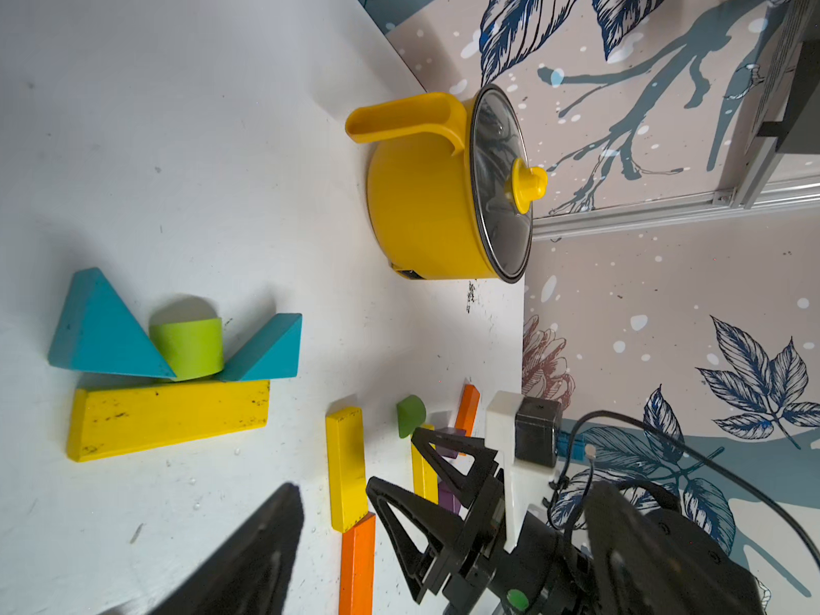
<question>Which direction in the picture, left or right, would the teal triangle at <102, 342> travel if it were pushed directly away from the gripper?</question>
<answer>Left</answer>
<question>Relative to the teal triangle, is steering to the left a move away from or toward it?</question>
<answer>Toward</answer>
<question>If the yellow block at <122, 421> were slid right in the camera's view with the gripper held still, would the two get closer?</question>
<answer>Yes</answer>
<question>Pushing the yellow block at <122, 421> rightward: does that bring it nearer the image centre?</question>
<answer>Yes</answer>
